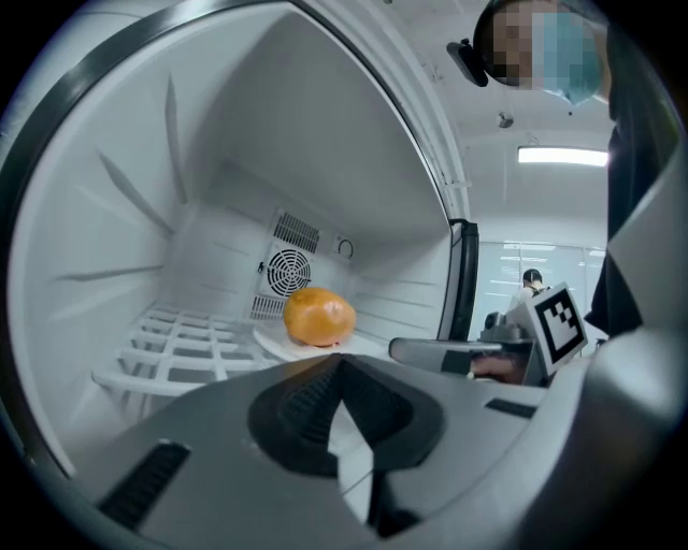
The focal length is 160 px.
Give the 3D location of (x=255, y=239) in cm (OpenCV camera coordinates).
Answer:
(-13.7, -5.5, 23.0)

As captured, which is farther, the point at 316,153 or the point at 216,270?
the point at 216,270

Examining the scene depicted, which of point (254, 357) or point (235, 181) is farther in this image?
point (235, 181)

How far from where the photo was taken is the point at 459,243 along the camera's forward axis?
10.72 inches

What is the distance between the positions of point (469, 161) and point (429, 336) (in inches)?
111.30

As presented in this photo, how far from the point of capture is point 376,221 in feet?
0.98

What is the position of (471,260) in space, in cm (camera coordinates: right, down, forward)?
(23.8, -2.6, 25.7)

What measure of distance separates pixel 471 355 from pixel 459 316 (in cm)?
18.0

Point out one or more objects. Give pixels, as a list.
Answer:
- white plate (271, 342)
- orange food (319, 317)
- wire shelf (183, 346)

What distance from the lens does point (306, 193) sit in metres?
0.25

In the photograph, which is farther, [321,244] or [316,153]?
[321,244]

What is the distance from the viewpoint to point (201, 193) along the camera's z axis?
0.16m

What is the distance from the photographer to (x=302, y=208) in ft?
0.93

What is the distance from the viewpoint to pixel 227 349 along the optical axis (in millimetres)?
110

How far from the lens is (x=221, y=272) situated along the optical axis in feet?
0.65

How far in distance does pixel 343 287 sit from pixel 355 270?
0.05 meters

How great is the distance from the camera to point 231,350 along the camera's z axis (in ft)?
0.36

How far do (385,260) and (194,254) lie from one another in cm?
34.5
